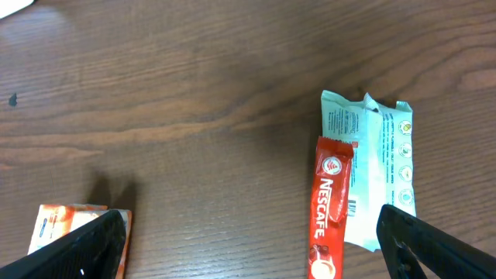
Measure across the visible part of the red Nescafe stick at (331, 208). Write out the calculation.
Actual size: about 2.9 cm
Edge pixels: (310, 207), (347, 210)
Apparent size = sqrt((347 - 310)^2 + (210 - 207)^2) = 37 px
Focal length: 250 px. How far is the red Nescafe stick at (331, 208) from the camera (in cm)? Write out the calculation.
Distance from the camera = focal length * actual size / apparent size = 250 * 2.9 / 37 = 19.6 cm
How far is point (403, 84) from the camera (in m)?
0.245
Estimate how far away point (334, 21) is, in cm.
27.1
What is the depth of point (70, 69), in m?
0.295
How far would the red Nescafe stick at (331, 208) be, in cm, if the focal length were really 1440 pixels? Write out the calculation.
Distance from the camera = focal length * actual size / apparent size = 1440 * 2.9 / 37 = 112.9 cm
